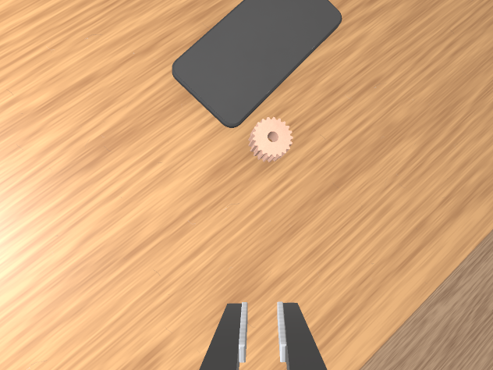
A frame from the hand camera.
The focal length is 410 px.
<question>Should the end effector go left or right so it's aligned with the gear at pixel column 274, row 135? Tell me briefly.</question>
<answer>right</answer>
<question>What's the sideways correction so the jaws line up with the phone at pixel column 253, row 52? Tell me briefly.</question>
<answer>About 0.6 centimetres to the left, I think.</answer>
<question>how far r the fingers from pixel column 432, row 140
Tell me briefly.</question>
<answer>That's about 32.7 centimetres.</answer>
<question>Figure out if the end effector must move up or down in its own image frame to point at the phone at pixel column 253, row 52. Tell me briefly.</question>
<answer>In the picture, up.</answer>
<question>Estimate how much forward motion is left before the fingertips draw even with the phone at pixel column 253, row 52. Tell me briefly.</question>
<answer>Approximately 27.7 centimetres.</answer>
<question>How far must the end effector travel sideways and vertically to aim directly at pixel column 170, row 83? Use a full sentence.</question>
<answer>Move the gripper 7.7 centimetres to the left and 4.5 centimetres up.</answer>
